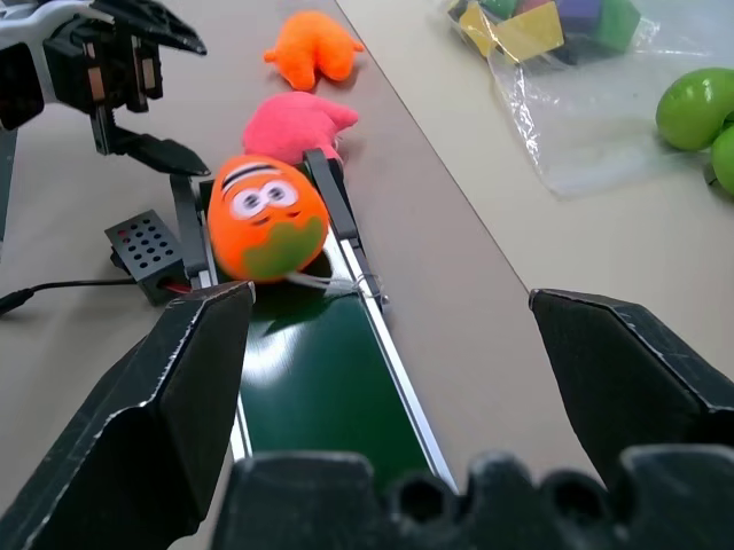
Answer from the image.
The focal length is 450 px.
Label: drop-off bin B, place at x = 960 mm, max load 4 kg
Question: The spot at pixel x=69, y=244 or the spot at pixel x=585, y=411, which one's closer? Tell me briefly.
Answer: The spot at pixel x=585, y=411, it seems.

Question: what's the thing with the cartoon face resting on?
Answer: The dark green conveyor belt

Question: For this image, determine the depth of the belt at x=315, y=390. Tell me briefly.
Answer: That's 235 mm.

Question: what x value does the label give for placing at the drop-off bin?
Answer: 960 mm

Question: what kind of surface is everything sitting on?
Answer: A plain, light greyish-beige tabletop

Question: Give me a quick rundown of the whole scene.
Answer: A small green conveyor with metal side rails sits on a light tabletop, carrying an orange toy with a cartoon face. Pink and orange soft toys lie past its far end, with another robot gripper at the upper left. On the right there's a clear plastic bag of coloured blocks and some shiny green round items.

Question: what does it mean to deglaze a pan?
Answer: Loosening browned bits with liquid

